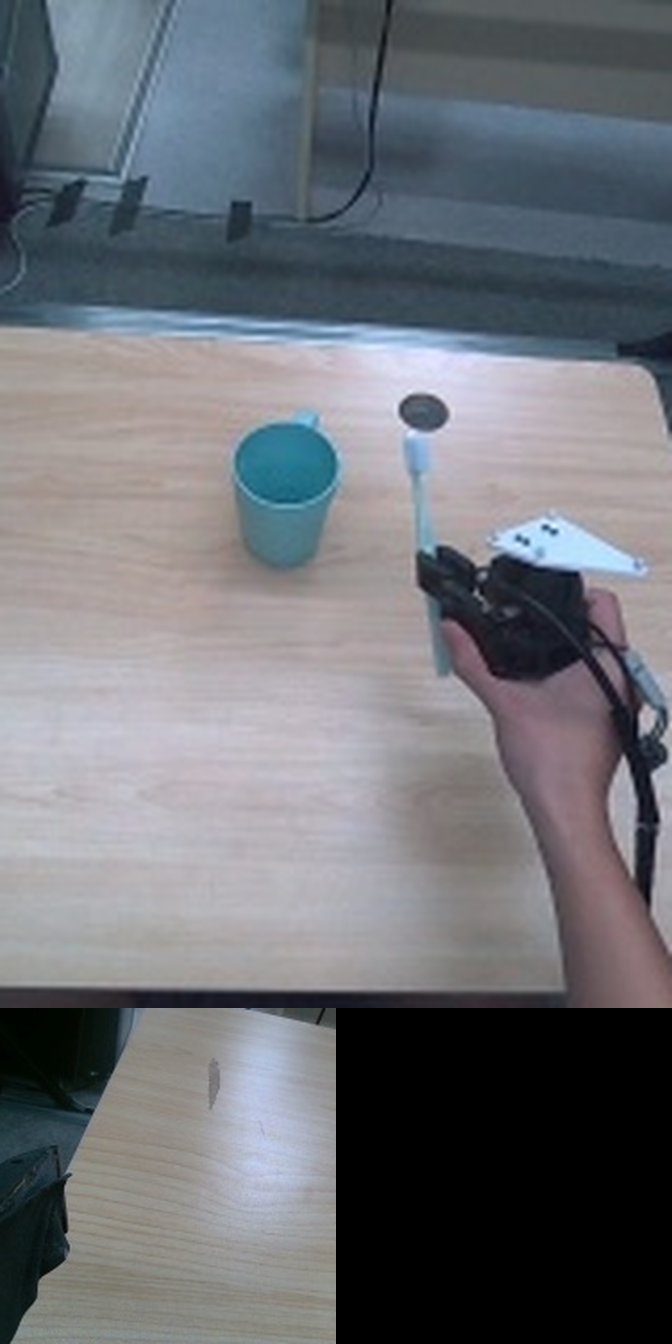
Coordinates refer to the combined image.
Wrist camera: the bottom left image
extra depth of pixel (165,1057) over pixel (211,1221) ... 138 millimetres
deeper object, pixel (243,1021) vs the short dark scuff near (213,1085) ... pixel (243,1021)
farther from camera (pixel (22,1230) vs pixel (49,1107)) ... pixel (49,1107)
less depth (pixel (97,1032) vs pixel (102,1336)) ... pixel (102,1336)
the short dark scuff near (213,1085)–pixel (49,1107) distance ... 1182 millimetres
